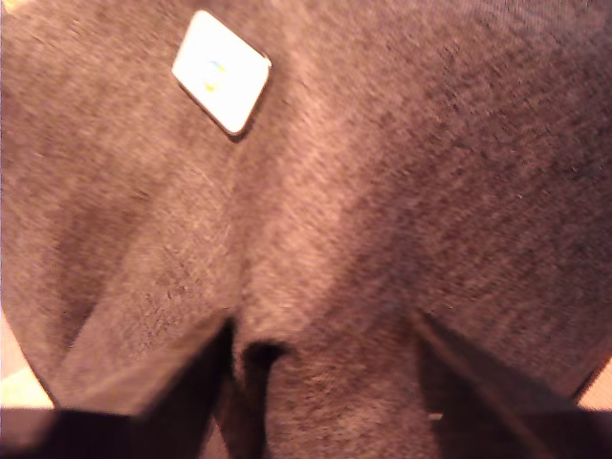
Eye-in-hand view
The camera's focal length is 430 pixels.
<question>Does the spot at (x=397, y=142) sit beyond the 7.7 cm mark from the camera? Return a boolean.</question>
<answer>True</answer>
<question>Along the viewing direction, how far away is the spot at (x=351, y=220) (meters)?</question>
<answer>0.122 m</answer>
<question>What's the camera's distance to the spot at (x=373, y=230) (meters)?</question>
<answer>0.123 m</answer>
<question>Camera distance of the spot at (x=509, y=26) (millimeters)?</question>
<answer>127 mm</answer>
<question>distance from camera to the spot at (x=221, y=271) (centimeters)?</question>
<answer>14.2 cm</answer>
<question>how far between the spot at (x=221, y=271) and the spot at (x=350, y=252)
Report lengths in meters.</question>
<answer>0.046 m</answer>
